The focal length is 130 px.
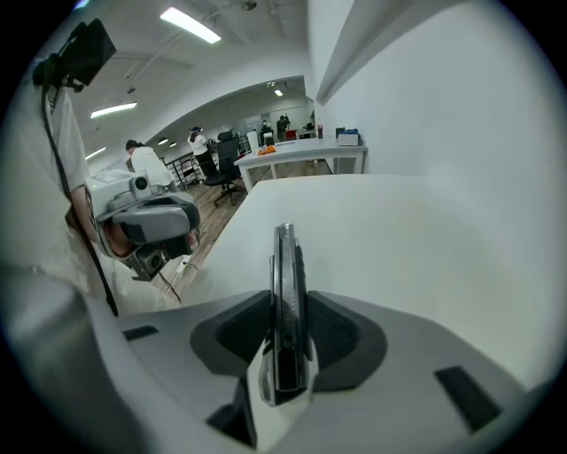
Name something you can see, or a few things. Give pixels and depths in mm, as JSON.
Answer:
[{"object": "utility knife", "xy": [285, 302], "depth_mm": 101}]

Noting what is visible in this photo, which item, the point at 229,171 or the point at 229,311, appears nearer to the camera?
the point at 229,311

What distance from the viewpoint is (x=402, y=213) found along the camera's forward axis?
0.22 meters

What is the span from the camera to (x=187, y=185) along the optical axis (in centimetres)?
352.5

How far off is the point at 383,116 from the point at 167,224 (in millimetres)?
917

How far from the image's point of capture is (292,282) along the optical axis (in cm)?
10.8

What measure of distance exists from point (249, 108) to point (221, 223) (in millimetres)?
4518

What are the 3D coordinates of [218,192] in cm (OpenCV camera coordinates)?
(-142.6, -66.6, 264.8)

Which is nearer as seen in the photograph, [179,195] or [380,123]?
[179,195]

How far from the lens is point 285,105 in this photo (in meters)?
3.64

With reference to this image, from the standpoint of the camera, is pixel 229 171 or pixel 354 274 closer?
pixel 354 274

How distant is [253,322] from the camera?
7.9 centimetres

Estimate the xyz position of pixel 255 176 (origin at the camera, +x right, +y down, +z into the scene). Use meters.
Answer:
(-0.681, -1.090, 2.956)

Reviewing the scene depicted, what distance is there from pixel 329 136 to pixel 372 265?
5.673 feet

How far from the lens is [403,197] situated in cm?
25.8

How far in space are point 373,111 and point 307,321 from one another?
3.331ft

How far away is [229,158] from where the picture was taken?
5.667 feet

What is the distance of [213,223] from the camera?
176.4 cm
